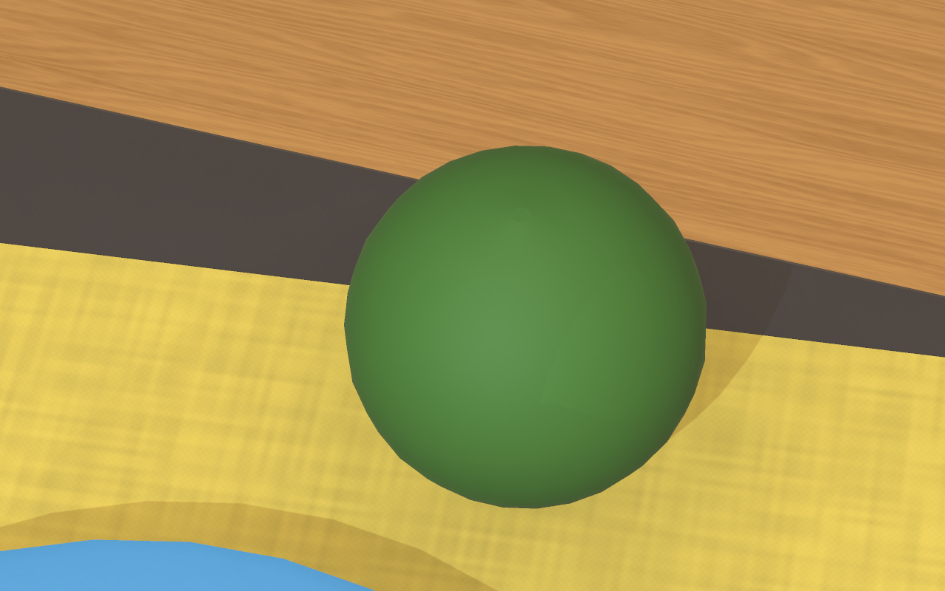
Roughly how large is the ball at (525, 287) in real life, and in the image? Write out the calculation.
Real span ≈ 6.5 cm
Opposite edges: (519, 508), (530, 146)
Span in pixels = √((530 - 519)² + (508 - 146)²) = 362 px
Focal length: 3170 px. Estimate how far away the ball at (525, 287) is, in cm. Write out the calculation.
Distance from the camera = focal length · real span / span in pixels = 3170 · 6.5 / 362 = 56.9 cm
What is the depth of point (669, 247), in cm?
56.8
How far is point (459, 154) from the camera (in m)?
1.832
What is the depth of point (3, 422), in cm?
61.7
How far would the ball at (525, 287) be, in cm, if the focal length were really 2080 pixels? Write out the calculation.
Distance from the camera = focal length · real span / span in pixels = 2080 · 6.5 / 362 = 37.3 cm
